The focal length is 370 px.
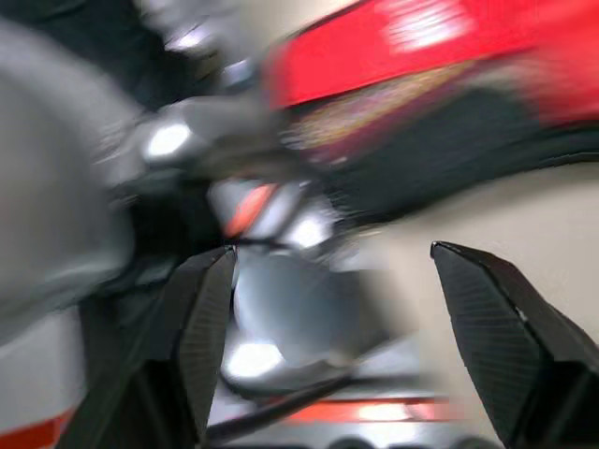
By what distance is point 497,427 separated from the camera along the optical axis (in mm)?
73

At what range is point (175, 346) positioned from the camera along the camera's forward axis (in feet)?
0.20

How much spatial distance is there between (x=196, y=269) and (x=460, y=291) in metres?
0.06

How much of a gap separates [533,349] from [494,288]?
0.01 metres

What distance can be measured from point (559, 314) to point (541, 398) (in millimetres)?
15

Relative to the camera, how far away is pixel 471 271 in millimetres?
83

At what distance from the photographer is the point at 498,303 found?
0.234 feet

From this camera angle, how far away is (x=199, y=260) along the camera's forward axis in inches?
3.45

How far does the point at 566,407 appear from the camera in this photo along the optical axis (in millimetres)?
60

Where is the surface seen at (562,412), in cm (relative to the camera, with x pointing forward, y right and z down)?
(6.1, 4.5, 3.1)

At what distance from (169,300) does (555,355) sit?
0.223 feet

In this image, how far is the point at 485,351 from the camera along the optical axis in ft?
0.25

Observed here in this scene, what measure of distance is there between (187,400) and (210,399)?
0.01 m

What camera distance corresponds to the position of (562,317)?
67 mm

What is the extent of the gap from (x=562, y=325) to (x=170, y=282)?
0.07 m

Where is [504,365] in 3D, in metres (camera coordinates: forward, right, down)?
(0.070, 0.040, 0.027)

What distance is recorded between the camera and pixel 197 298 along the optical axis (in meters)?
0.07

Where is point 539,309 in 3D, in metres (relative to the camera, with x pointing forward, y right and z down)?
(0.068, 0.046, 0.016)
